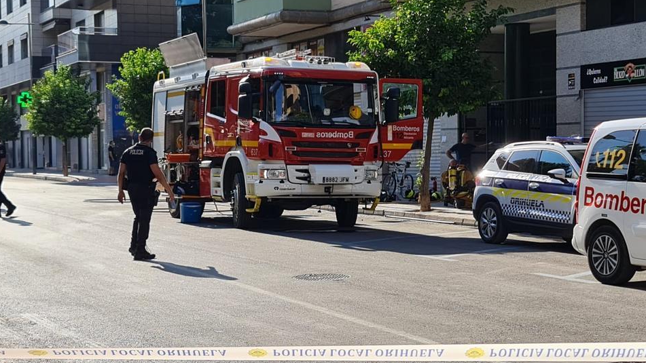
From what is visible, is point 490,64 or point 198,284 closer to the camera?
point 198,284

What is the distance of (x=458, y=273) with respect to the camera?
12.0 meters

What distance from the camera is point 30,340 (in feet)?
25.6

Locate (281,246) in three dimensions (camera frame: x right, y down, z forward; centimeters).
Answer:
(-65, 102, 1533)

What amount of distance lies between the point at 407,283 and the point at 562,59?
13.2 m

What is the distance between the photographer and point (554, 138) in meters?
15.0

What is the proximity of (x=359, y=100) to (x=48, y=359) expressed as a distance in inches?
464

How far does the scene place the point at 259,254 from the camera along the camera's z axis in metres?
14.2

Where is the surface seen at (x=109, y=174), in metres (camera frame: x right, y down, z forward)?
(-11.23, -0.39, 51.37)

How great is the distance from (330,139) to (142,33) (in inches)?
1569

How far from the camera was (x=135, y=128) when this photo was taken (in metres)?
42.9

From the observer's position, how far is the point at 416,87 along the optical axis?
20622 millimetres

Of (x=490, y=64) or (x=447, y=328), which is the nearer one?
(x=447, y=328)

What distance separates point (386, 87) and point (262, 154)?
15.2 feet

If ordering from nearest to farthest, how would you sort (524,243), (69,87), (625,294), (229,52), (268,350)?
1. (268,350)
2. (625,294)
3. (524,243)
4. (229,52)
5. (69,87)

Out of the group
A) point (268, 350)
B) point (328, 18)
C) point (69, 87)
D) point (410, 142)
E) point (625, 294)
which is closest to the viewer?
point (268, 350)

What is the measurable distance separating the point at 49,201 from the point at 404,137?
12.5 metres

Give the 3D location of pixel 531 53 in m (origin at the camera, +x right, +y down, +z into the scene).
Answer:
(5.42, -3.34, 25.29)

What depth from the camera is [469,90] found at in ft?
70.0

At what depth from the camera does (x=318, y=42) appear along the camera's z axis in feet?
111

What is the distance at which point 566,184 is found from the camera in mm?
14201

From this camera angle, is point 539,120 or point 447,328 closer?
point 447,328

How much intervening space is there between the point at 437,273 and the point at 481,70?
34.3 ft
